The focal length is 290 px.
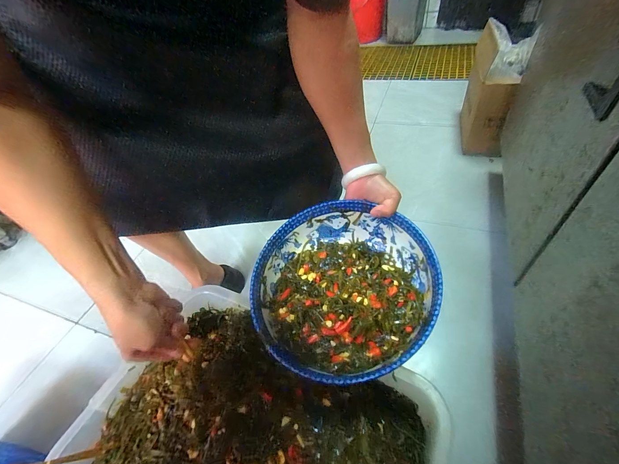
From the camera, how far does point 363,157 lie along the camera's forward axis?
0.413 metres

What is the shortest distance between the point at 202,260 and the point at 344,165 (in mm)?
465

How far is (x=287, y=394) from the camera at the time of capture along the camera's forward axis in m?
0.371

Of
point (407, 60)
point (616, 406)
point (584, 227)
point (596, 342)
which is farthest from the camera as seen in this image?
point (407, 60)

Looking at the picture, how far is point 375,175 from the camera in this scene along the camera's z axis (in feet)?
1.416

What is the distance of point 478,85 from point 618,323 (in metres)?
0.967

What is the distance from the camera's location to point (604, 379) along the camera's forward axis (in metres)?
0.284

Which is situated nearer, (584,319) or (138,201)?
(584,319)

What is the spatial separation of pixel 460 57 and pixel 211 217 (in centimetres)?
185.8

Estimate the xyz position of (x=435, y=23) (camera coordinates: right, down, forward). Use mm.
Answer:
(892, -1482, 2021)

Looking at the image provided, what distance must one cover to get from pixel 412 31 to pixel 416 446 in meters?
2.275

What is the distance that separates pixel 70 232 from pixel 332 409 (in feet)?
1.149

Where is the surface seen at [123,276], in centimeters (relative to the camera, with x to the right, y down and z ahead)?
(-19.9, 4.8, 31.0)

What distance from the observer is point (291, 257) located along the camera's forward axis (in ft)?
1.547

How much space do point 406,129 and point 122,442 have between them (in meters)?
1.501

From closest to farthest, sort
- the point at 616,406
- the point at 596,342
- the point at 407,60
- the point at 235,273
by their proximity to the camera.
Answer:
the point at 616,406 < the point at 596,342 < the point at 235,273 < the point at 407,60

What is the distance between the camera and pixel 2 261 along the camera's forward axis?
101.7 cm

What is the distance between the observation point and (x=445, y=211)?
1.087 metres

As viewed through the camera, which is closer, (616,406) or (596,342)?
(616,406)

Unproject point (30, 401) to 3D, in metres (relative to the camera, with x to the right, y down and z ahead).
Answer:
(-0.652, 0.396, 0.677)

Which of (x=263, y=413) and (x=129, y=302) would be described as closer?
(x=129, y=302)

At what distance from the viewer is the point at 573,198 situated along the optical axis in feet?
1.357

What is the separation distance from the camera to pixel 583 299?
0.340 metres
